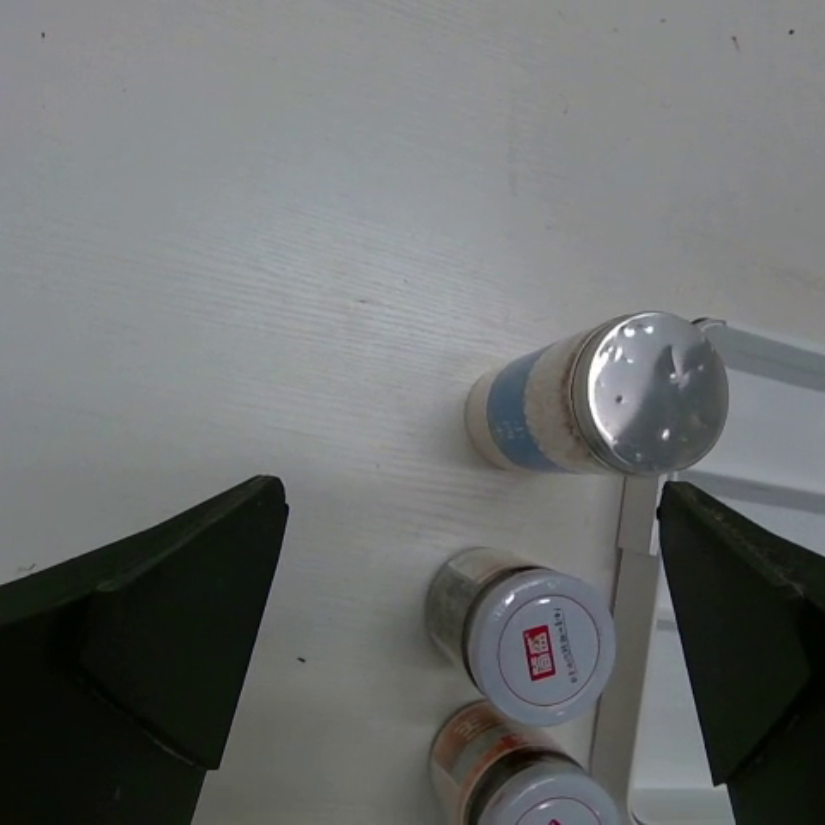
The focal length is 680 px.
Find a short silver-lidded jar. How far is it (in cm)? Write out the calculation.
Position in the image: (626, 396)
Endpoints: (597, 327), (597, 471)
Size in pixels = 471 - 327 = 144 px
Physical size ~ 5.2 cm
Depth = focal length * physical size / size in pixels = 680 * 5.2 / 144 = 24.6 cm
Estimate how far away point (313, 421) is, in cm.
33.9
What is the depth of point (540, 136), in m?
0.390
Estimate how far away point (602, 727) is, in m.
0.362
